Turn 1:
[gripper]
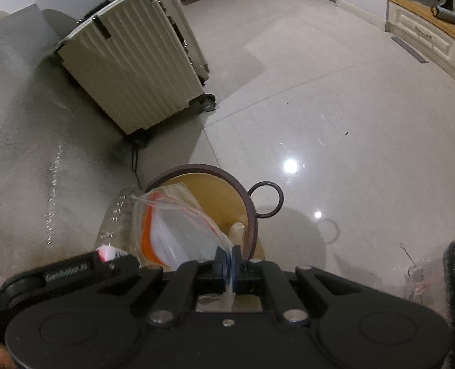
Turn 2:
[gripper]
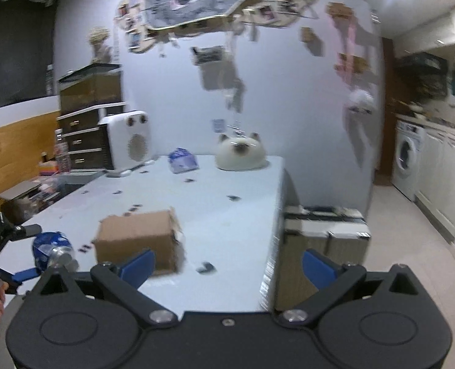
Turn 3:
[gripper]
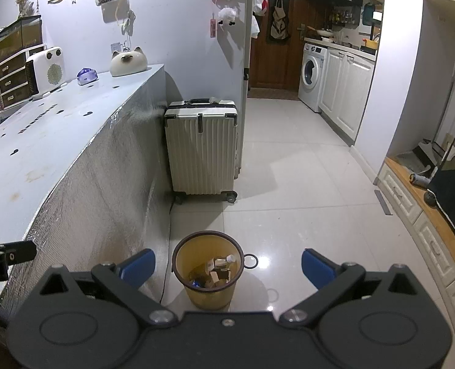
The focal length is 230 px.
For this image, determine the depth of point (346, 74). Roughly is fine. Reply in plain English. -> 69 inches, roughly.
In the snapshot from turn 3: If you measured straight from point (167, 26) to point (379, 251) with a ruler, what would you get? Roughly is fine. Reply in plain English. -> I get 63 inches.
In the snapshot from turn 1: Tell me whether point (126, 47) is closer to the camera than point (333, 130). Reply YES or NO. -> YES
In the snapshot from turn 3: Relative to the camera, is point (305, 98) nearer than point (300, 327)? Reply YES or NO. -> NO
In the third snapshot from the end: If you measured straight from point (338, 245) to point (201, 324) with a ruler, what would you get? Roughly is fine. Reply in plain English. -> I'd say 21 inches.
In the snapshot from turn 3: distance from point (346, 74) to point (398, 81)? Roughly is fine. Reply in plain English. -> About 29 inches, straight-line.
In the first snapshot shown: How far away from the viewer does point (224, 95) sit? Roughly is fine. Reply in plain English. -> I'd say 34 inches.
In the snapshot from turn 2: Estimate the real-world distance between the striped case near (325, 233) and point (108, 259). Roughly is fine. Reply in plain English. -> Around 27 inches, point to point.
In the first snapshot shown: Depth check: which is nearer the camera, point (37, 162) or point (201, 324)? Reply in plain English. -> Point (201, 324) is closer.
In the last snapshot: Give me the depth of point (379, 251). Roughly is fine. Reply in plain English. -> I'd say 40 inches.
